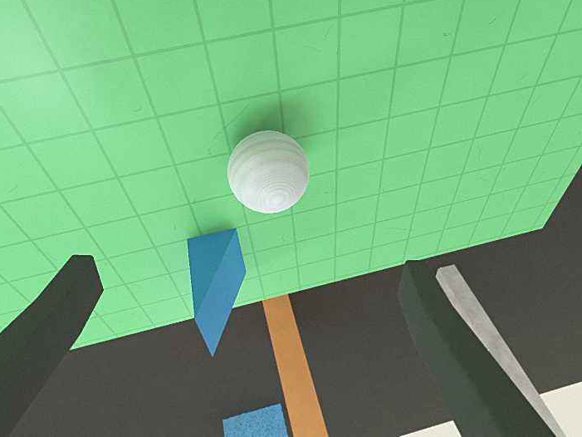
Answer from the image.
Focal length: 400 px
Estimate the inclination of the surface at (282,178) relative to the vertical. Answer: 57 deg
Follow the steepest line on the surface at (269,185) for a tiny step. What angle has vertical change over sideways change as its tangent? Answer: 25 deg
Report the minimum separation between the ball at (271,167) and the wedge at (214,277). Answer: 2 in
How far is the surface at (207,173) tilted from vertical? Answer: 90 deg
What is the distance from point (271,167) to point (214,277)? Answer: 3 in
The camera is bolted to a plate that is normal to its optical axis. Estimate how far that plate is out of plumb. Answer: 41 deg
